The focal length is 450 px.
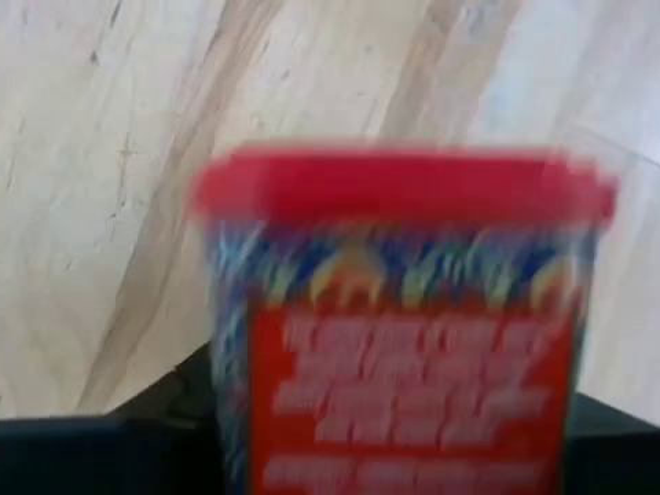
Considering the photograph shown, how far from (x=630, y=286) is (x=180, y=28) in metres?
0.141

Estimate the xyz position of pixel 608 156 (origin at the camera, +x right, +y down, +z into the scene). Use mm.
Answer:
(77, -25, 130)

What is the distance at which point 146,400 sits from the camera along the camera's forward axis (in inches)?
2.47

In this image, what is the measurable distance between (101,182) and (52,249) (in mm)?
19

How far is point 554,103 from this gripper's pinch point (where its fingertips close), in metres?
0.084

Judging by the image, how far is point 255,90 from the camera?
0.105 m

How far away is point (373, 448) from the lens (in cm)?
5.1

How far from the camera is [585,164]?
0.422 feet

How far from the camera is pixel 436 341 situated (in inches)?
1.96

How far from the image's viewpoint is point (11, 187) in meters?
0.095

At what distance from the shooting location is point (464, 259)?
0.160ft

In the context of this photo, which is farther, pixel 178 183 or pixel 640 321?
pixel 640 321

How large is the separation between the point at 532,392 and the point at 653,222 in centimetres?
11.3

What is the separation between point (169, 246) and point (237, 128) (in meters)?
0.033

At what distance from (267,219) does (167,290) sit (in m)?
0.067

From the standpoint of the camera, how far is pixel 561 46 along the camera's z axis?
0.123 meters

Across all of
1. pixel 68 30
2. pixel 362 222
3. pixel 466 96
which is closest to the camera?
pixel 362 222

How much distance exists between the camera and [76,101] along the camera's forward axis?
0.316ft

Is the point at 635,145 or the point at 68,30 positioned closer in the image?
the point at 68,30

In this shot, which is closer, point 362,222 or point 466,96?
point 362,222

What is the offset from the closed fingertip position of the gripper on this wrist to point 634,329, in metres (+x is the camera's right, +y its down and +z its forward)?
(0.088, 0.004, 0.028)

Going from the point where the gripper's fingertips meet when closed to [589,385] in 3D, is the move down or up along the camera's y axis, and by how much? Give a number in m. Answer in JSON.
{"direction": "down", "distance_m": 0.021}

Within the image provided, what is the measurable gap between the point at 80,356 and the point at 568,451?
100 millimetres

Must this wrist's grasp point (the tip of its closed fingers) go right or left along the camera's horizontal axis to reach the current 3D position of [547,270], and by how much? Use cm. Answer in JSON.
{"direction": "right", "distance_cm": 2.2}

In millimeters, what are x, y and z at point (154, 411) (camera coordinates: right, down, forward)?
(-24, 23, 59)

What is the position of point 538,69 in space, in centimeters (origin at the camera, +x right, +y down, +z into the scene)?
(5.5, -4.7, 12.2)

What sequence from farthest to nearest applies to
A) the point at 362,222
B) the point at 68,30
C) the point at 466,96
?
the point at 466,96 > the point at 68,30 > the point at 362,222
